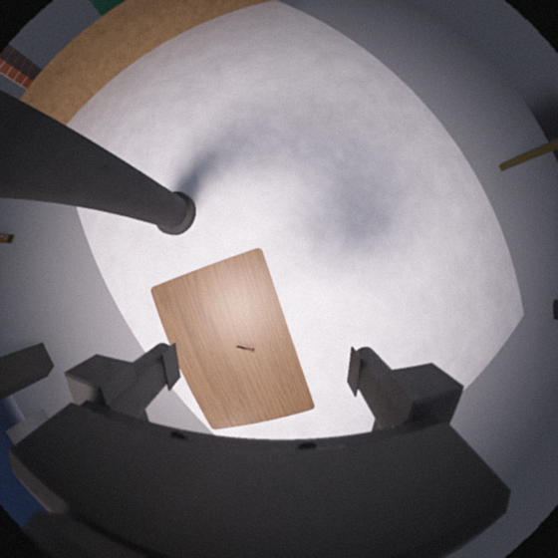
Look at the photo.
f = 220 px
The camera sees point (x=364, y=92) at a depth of 39 cm.
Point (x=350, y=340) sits 42 cm from the camera.
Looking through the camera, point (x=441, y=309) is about 42 cm away.
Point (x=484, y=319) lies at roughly 42 cm from the camera.
